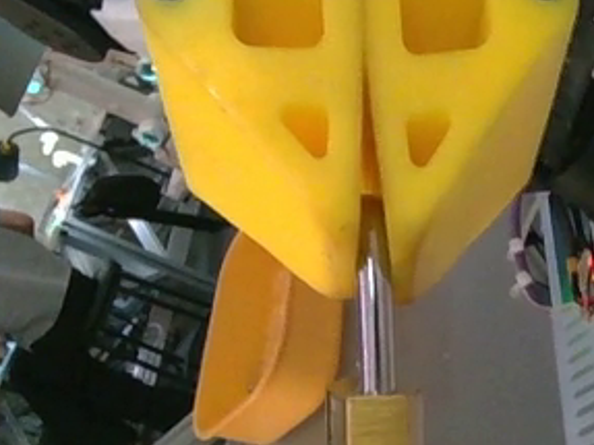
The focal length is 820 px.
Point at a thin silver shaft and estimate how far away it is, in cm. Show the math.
Location: (371, 284)
Opposite edges: (373, 224), (378, 394)
Span in the image = sqrt((378 - 373)^2 + (394 - 224)^2) = 170 px
Actual span: about 1.8 cm
Depth = focal length * actual span / span in the image = 820 * 1.8 / 170 = 8.7 cm
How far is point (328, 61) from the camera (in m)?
0.088
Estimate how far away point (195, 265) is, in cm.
362.1
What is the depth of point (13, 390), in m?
2.916
